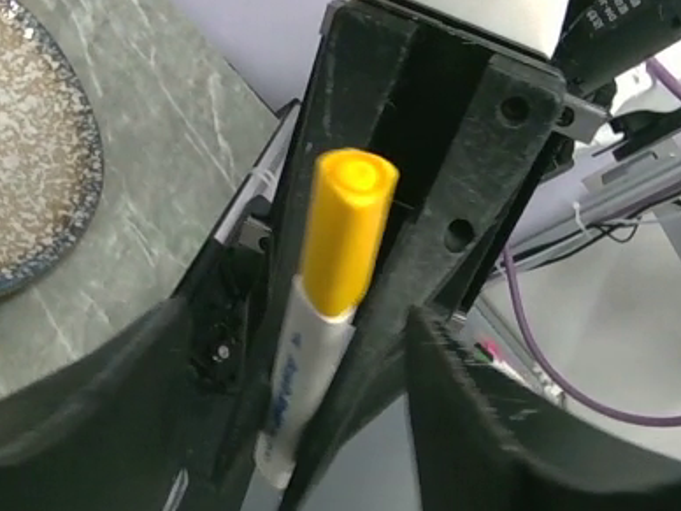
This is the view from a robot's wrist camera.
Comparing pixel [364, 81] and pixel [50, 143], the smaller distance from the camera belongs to pixel [364, 81].
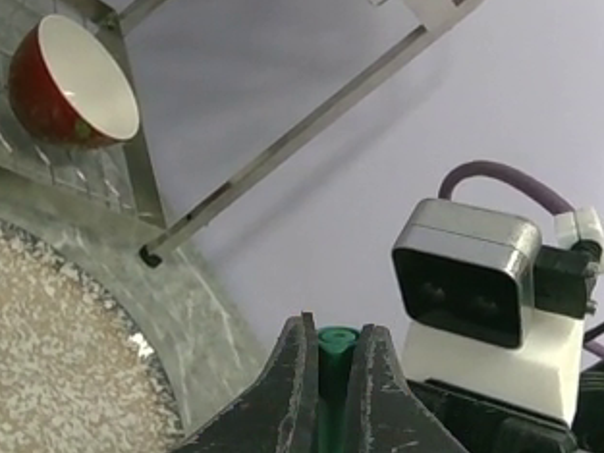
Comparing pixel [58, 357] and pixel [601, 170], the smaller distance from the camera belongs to pixel [58, 357].
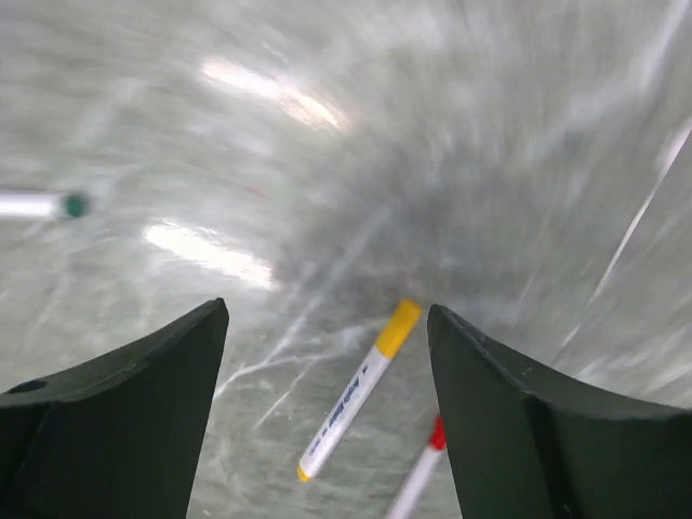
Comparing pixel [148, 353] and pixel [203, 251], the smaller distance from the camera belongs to pixel [148, 353].
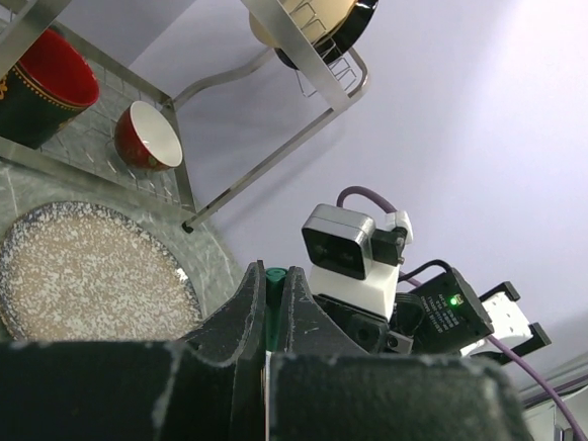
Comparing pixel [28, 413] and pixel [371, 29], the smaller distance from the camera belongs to pixel [28, 413].
